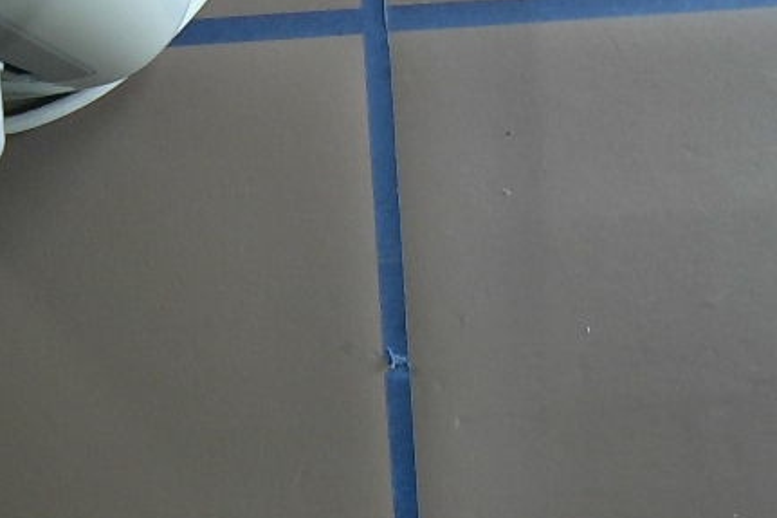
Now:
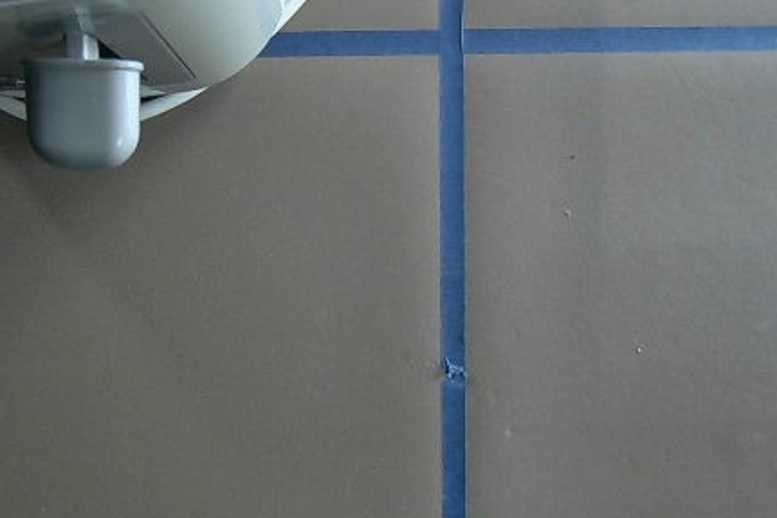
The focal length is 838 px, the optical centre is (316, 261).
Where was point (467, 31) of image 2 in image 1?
[391, 8]
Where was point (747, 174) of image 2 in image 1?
[691, 141]
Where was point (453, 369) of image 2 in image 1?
[396, 359]
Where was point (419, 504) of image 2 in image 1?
[369, 500]
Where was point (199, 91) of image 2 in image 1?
[112, 85]
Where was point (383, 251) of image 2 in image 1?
[316, 242]
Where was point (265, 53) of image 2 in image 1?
[179, 42]
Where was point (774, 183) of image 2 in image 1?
[720, 149]
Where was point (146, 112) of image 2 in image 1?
[59, 111]
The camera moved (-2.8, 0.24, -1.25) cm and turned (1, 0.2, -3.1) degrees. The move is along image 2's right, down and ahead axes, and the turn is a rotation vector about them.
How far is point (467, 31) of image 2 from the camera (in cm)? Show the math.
Same point in image 1: (391, 8)
Lens distortion: small
Corrected for the turn = (391, 8) rotated by (-1, -0.2, 3.1) degrees = (401, 28)
Disparity in x = 401 - 467 = -66 px
Pixels from centre = 401 - 316 = 85 px
Depth = (focal length * move right - pixels from centre * move ahead) / disparity = (838 * (-2.8) - 85 * (-1.25)) / (-66) = (-2346.4 - (-106.25)) / (-66) = -2240.15 / (-66) = 33.9 cm
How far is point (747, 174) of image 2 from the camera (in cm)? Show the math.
Same point in image 1: (691, 141)
Lens distortion: small
Corrected for the turn = (691, 141) rotated by (-1, -0.2, 3.1) degrees = (692, 176)
Disparity in x = 692 - 747 = -55 px
Pixels from centre = 692 - 316 = 376 px
Depth = (focal length * move right - pixels from centre * move ahead) / disparity = (838 * (-2.8) - 376 * (-1.25)) / (-55) = (-2346.4 - (-470)) / (-55) = -1876.4 / (-55) = 34.1 cm
